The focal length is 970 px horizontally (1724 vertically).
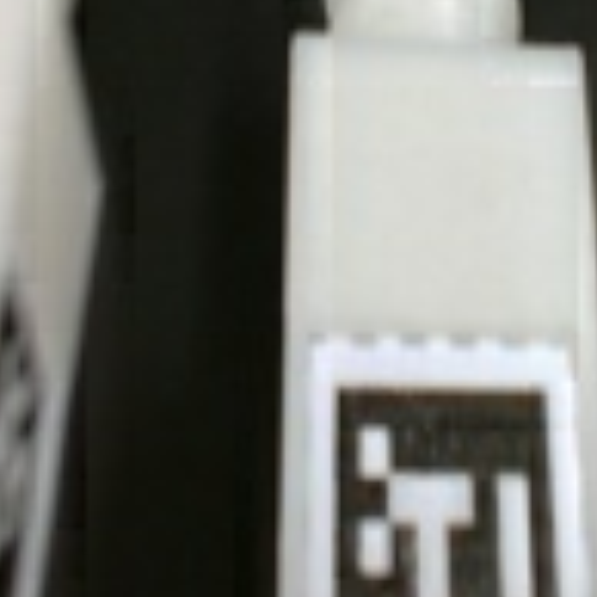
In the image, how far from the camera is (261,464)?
5.16 inches

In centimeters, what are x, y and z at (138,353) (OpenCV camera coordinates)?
(-2.2, 0.4, 13.5)

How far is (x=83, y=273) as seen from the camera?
0.135m

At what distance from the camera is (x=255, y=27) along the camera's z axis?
14.9 cm

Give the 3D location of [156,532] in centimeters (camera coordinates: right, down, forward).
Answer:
(-1.8, 1.7, 12.9)

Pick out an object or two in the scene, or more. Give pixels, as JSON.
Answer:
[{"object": "white leg", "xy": [446, 347]}]

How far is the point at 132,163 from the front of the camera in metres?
0.143

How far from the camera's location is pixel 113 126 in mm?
144

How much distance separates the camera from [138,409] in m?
0.133

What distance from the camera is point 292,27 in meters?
0.149

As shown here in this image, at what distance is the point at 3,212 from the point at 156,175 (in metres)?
0.037

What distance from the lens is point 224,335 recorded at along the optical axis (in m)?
0.136
